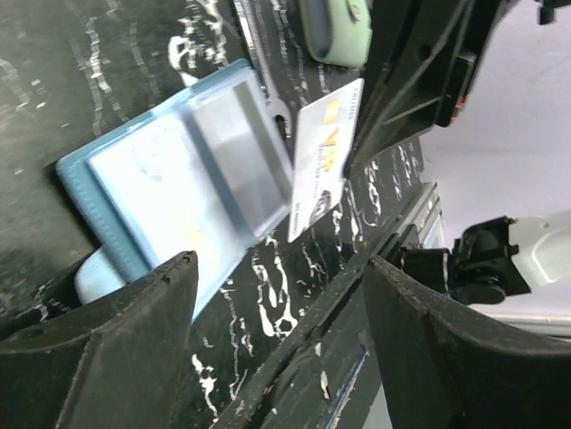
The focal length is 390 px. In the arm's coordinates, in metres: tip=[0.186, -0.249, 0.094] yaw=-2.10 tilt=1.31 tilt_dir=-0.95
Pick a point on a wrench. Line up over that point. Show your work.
Wrench: pixel (248, 26)
Going straight down, the gripper lands at: (139, 268)
Gap right in the picture ≈ 0.072 m
Gap up in the picture ≈ 0.178 m
Picture right, in the arm's axes = (cos(yaw), sin(yaw)) = (cos(-2.10), sin(-2.10)) = (-0.505, -0.863)
Picture up, in the arm's axes = (-sin(yaw), cos(yaw)) = (0.863, -0.505)
Move = gap right * picture right + gap up * picture up = 0.072 * (-0.505, -0.863) + 0.178 * (0.863, -0.505) = (0.117, -0.152) m
Goal = tip + move = (0.186, -0.249) + (0.117, -0.152) = (0.303, -0.401) m
Length of the move = sqrt(0.117^2 + (-0.152)^2) = 0.192 m
Lined up before moving (within 0.02 m)? 0.192 >= 0.02, so no
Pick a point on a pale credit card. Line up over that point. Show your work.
Pale credit card: pixel (328, 115)
Going straight down, the gripper lands at: (139, 268)
Gap right in the picture ≈ 0.042 m
Gap up in the picture ≈ 0.075 m
Picture right, in the arm's axes = (cos(yaw), sin(yaw)) = (cos(-2.10), sin(-2.10)) = (-0.505, -0.863)
Picture up, in the arm's axes = (-sin(yaw), cos(yaw)) = (0.863, -0.505)
Move = gap right * picture right + gap up * picture up = 0.042 * (-0.505, -0.863) + 0.075 * (0.863, -0.505) = (0.044, -0.074) m
Goal = tip + move = (0.186, -0.249) + (0.044, -0.074) = (0.230, -0.323) m
Length of the move = sqrt(0.044^2 + (-0.074)^2) = 0.086 m
Lined up before moving (within 0.02 m)? 0.086 >= 0.02, so no
